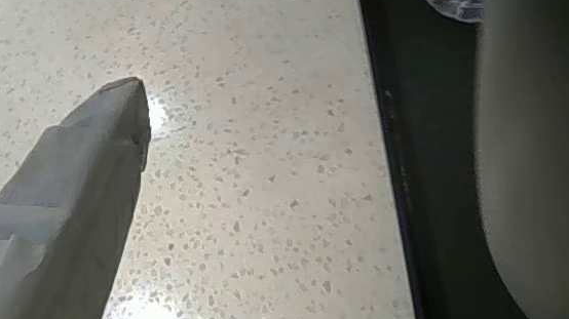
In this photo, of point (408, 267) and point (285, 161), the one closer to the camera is point (408, 267).
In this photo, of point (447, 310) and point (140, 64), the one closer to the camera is point (447, 310).
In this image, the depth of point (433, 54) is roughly 32.2 cm.
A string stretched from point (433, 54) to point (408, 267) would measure 10.9 cm.
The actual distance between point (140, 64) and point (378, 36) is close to 13.9 cm.
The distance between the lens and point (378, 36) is 33.6 cm.
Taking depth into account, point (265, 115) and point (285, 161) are 3.0 cm apart.
